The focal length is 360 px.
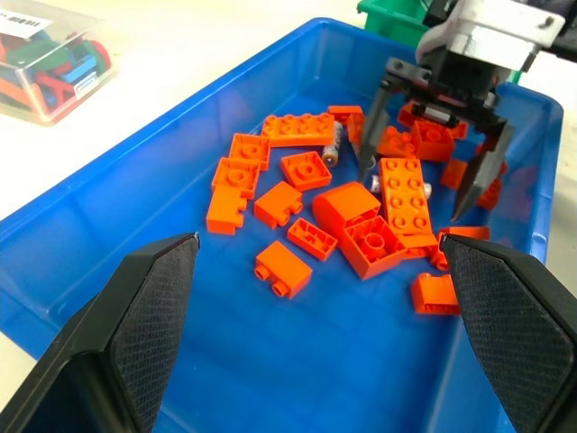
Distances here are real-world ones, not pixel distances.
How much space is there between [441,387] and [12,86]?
371 millimetres

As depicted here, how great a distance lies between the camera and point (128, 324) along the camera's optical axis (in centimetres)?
6.1

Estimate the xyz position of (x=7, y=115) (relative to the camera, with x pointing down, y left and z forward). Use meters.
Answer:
(-0.091, 0.247, 0.305)

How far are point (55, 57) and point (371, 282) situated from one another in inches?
12.35

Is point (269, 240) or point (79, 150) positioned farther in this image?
point (79, 150)

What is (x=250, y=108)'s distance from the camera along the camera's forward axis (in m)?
0.288

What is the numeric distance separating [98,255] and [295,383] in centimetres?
13.5

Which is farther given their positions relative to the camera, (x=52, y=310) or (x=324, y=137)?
(x=324, y=137)

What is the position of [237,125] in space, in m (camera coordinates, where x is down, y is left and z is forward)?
(-0.074, 0.041, 0.282)

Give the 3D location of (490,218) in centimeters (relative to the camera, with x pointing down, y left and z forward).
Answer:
(0.0, -14.9, 26.1)

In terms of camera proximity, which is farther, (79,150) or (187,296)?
(79,150)

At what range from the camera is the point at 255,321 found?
20.1 cm

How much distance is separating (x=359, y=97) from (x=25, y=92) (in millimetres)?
294

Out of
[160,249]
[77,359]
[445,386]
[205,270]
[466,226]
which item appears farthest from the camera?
[466,226]

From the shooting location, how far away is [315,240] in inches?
8.95

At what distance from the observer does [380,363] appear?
19.2 cm

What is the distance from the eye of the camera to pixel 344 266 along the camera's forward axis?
227 mm

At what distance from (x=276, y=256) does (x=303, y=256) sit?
24 mm

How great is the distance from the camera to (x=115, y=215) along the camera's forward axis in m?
0.210

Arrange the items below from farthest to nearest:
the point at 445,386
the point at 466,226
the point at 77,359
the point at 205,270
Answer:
the point at 466,226 > the point at 205,270 > the point at 445,386 > the point at 77,359

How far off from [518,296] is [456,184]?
234mm

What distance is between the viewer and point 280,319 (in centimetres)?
20.3

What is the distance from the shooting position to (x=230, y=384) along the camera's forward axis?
0.178 metres
